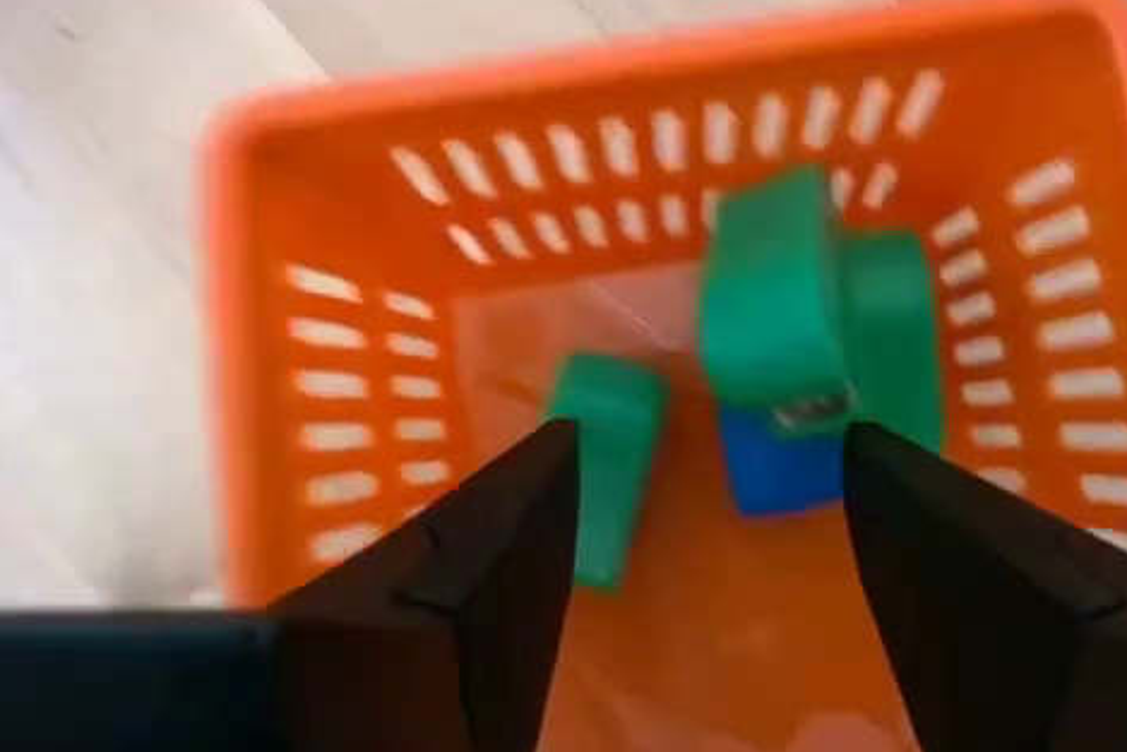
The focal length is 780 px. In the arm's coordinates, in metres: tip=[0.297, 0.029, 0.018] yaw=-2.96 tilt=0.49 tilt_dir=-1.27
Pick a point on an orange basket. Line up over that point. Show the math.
Orange basket: at (462, 215)
Going straight down, the gripper lands at: (719, 455)
Error right in the picture ~ -0.038 m
Error up in the picture ~ 0.035 m
Picture right, in the arm's axes = (cos(yaw), sin(yaw)) = (cos(-2.96), sin(-2.96)) = (-0.984, -0.181)
Picture up, in the arm's axes = (-sin(yaw), cos(yaw)) = (0.181, -0.984)
Move = error right * picture right + error up * picture up = -0.038 * (-0.984, -0.181) + 0.035 * (0.181, -0.984) = (0.044, -0.028) m
New position = tip + move = (0.297, 0.029) + (0.044, -0.028) = (0.341, 0.001) m
Distance to move = sqrt(0.044**2 + (-0.028)**2) = 0.052 m
Lined up to begin with (within 0.02 m)? 0.052 >= 0.02, so no
